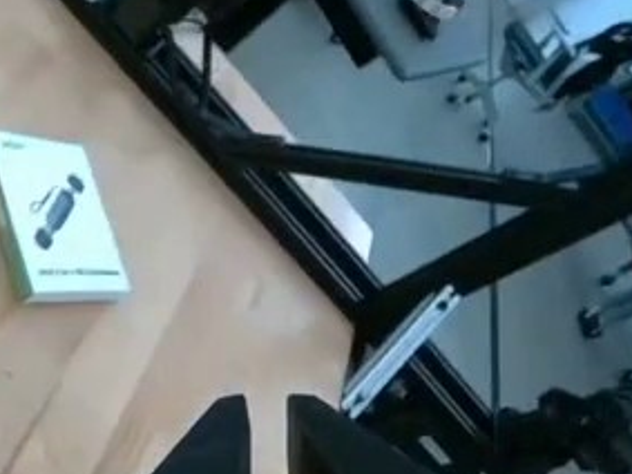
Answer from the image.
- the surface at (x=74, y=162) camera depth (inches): 19.2
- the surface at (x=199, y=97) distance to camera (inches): 25.8
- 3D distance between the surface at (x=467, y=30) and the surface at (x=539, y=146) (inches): 137.1
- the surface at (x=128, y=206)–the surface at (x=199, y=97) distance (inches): 6.3
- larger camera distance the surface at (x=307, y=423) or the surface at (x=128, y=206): surface at (x=128, y=206)
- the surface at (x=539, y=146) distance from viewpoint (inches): 186.0
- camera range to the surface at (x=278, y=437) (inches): 21.7
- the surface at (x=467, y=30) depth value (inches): 55.6
